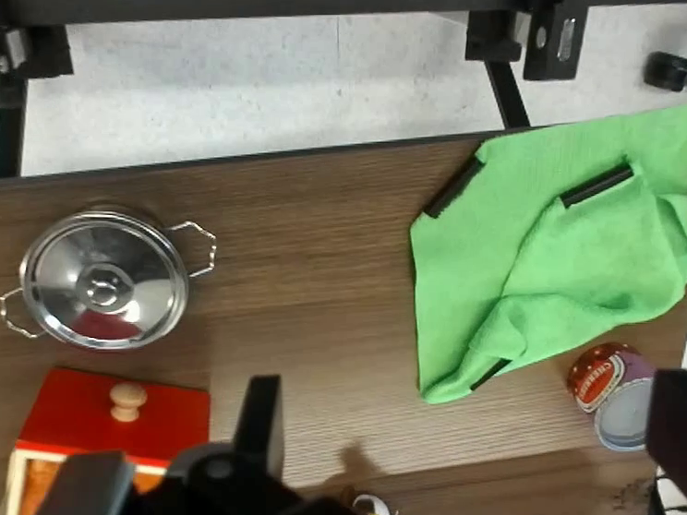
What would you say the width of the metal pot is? approximately 10.5 cm
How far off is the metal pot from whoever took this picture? approximately 43.9 cm
